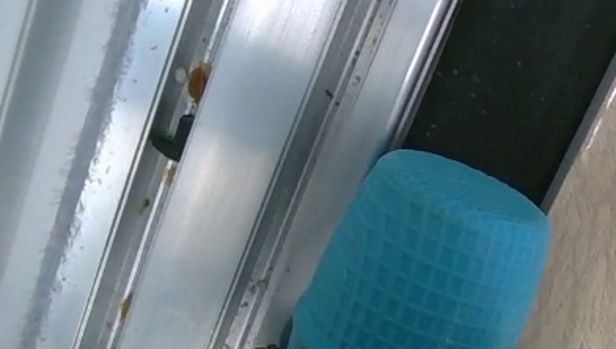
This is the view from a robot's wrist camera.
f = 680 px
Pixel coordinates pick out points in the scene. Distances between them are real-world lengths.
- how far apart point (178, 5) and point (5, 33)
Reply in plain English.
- About 1.5 inches.
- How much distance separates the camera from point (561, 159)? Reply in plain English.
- Estimated at 5.7 inches.
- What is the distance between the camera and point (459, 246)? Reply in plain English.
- Close to 4.6 inches.
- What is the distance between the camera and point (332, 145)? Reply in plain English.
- Roughly 5.9 inches from the viewpoint.
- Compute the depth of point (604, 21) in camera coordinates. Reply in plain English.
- Estimated at 5.6 inches.
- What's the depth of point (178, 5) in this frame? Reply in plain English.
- Somewhere near 6.1 inches.
